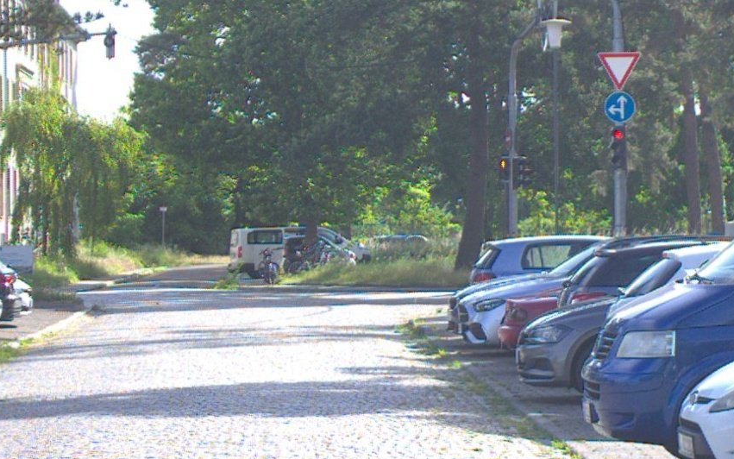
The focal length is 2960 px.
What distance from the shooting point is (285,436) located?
2166cm

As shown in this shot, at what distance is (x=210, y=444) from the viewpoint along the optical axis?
2084 centimetres

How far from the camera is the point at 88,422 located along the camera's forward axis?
2357 cm

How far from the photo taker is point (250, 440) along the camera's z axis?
70.0 feet

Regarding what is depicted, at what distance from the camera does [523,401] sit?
90.4ft

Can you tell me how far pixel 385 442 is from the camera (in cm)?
2142
